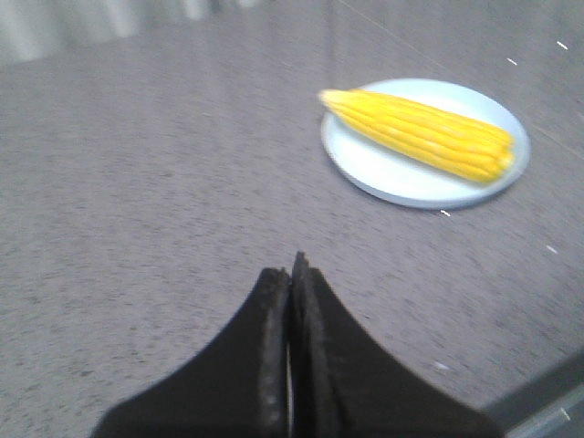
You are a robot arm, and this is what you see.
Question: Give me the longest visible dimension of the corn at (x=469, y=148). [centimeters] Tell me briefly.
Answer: 18.6 centimetres, roughly.

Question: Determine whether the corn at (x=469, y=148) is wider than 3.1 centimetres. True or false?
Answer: true

